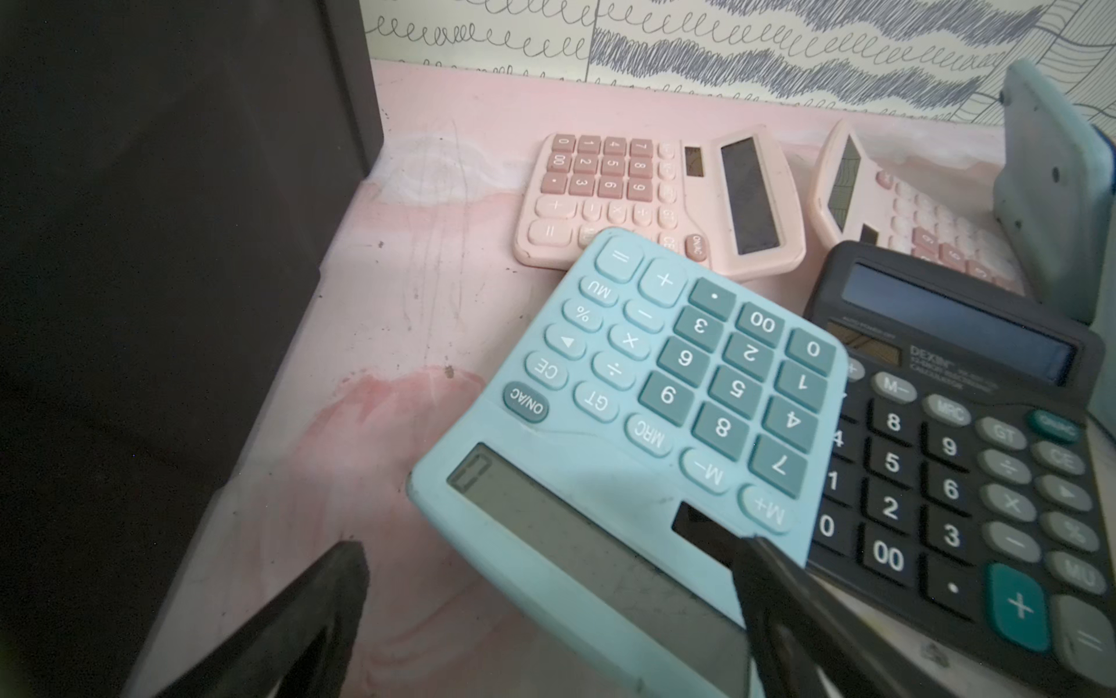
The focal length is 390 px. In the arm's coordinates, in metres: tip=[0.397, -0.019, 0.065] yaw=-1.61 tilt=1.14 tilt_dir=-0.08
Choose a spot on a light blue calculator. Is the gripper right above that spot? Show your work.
Light blue calculator: at (641, 442)
Spot straight below the gripper: (546, 575)
Error right in the image ≈ 0.034 m
Error up in the image ≈ 0.038 m
Image right, in the arm's axes = (cos(yaw), sin(yaw)) = (cos(-1.61), sin(-1.61)) = (-0.039, -0.999)
Image up, in the arm's axes = (-sin(yaw), cos(yaw)) = (0.999, -0.039)
Move = error right × image right + error up × image up = 0.034 × (-0.039, -0.999) + 0.038 × (0.999, -0.039) = (0.037, -0.035) m
New position = tip + move = (0.397, -0.019) + (0.037, -0.035) = (0.434, -0.054) m
Length of the move = √(0.037² + (-0.035)²) = 0.051 m
Lined up (within 0.02 m)? 0.051 ≥ 0.02, so no
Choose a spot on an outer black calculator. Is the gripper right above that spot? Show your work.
Outer black calculator: at (959, 529)
Spot straight below the gripper: (546, 575)
Error right in the image ≈ 0.156 m
Error up in the image ≈ 0.018 m
Image right, in the arm's axes = (cos(yaw), sin(yaw)) = (cos(-1.61), sin(-1.61)) = (-0.039, -0.999)
Image up, in the arm's axes = (-sin(yaw), cos(yaw)) = (0.999, -0.039)
Move = error right × image right + error up × image up = 0.156 × (-0.039, -0.999) + 0.018 × (0.999, -0.039) = (0.012, -0.157) m
New position = tip + move = (0.397, -0.019) + (0.012, -0.157) = (0.409, -0.176) m
Length of the move = √(0.012² + (-0.157)²) = 0.157 m
Lined up (within 0.02 m)? 0.157 ≥ 0.02, so no
